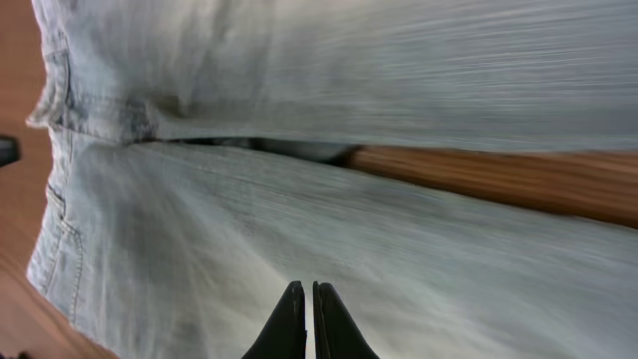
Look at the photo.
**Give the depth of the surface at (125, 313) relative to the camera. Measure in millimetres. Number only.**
262

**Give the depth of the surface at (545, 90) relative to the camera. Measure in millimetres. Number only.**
120

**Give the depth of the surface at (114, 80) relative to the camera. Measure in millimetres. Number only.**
248

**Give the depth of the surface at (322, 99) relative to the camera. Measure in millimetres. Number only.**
169

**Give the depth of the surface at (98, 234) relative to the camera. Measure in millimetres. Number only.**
270

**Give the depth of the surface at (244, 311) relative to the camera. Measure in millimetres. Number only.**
209

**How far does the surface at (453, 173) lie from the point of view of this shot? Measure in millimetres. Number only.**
142

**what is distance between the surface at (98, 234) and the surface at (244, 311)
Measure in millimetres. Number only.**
155

